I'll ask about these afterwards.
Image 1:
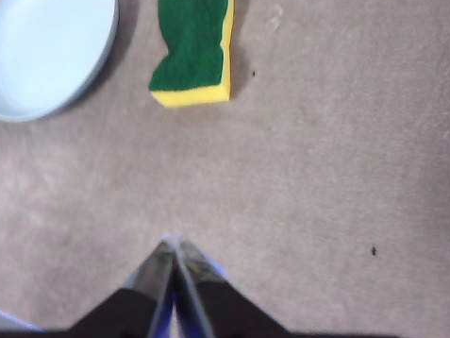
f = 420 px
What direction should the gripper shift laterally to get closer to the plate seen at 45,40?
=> left
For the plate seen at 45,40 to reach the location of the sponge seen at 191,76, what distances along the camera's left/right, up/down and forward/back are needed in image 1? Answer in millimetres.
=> right 158 mm, then down 69 mm, then back 136 mm
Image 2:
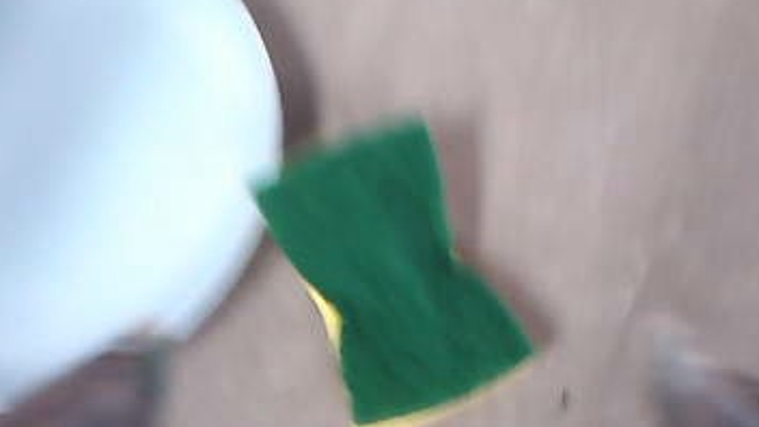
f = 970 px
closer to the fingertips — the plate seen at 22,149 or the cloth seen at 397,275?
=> the cloth
